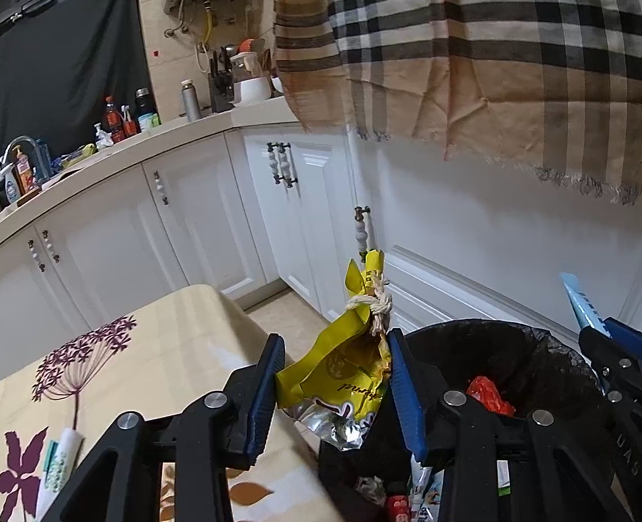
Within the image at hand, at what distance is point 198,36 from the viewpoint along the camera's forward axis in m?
1.111

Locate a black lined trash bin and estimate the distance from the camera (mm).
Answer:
[544,355], 246 mm

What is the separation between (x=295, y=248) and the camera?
0.962 m

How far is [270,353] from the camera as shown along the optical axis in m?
0.102

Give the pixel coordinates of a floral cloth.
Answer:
(131,355)

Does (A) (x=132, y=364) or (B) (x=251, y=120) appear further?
(B) (x=251, y=120)

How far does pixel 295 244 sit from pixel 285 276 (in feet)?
0.903

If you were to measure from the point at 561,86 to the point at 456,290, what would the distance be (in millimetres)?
351

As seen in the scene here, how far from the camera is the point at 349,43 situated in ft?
1.089

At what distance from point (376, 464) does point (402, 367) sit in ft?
0.796

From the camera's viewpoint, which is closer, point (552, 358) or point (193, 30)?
point (552, 358)

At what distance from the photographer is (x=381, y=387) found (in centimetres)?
10.5

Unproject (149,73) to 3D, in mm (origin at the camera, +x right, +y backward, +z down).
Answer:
(-852, -1111, -915)

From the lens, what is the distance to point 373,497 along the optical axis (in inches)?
8.91

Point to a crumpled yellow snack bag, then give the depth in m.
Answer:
[340, 380], 0.104 m

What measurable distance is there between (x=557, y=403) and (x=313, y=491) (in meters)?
0.276

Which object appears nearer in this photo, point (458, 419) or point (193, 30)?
point (458, 419)

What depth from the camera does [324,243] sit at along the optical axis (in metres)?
0.777

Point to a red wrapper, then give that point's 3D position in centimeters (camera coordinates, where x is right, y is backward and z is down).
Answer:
(489, 390), at (19.2, -28.8, 14.8)

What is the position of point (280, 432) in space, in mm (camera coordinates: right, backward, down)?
(-26, -162, 103)

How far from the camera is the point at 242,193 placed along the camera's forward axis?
104.6 centimetres

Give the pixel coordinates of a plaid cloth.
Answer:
[529, 56]

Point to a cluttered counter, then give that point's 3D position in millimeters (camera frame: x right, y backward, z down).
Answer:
(82, 156), at (-1132, -1047, -495)
